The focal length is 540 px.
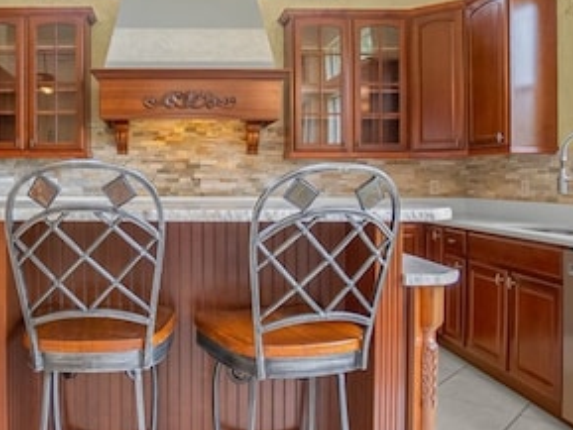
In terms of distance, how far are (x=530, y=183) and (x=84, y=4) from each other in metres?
3.61

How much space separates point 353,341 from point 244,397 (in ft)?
1.74

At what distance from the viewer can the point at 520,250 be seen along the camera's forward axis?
3.11 meters

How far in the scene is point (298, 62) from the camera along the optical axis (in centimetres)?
429

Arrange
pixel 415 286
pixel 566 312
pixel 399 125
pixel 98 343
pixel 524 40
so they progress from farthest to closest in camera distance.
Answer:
pixel 399 125 > pixel 524 40 > pixel 566 312 > pixel 415 286 > pixel 98 343

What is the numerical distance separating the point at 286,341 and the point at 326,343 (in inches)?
4.0

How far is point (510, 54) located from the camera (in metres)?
3.72

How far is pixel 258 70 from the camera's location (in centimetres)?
396

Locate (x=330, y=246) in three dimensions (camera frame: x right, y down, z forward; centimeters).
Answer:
(12, 10, 182)

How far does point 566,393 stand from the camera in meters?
2.84

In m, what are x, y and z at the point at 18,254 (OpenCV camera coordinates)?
(-0.71, 0.11, 1.33)

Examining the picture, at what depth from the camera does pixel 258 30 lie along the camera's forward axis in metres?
4.07

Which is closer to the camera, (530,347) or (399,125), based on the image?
(530,347)

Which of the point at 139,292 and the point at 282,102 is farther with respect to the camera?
the point at 282,102

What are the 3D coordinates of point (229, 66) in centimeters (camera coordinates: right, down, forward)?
(-45, -112, 394)

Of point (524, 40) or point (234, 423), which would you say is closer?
point (234, 423)

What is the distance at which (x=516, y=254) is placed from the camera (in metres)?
3.15

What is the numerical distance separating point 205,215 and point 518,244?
219 centimetres

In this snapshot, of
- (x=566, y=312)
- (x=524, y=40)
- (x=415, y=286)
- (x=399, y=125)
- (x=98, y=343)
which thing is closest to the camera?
(x=98, y=343)

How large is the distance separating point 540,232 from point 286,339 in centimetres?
201

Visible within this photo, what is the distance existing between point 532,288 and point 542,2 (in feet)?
6.28

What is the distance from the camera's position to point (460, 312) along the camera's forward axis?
3.73m

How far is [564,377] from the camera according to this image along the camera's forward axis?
286cm
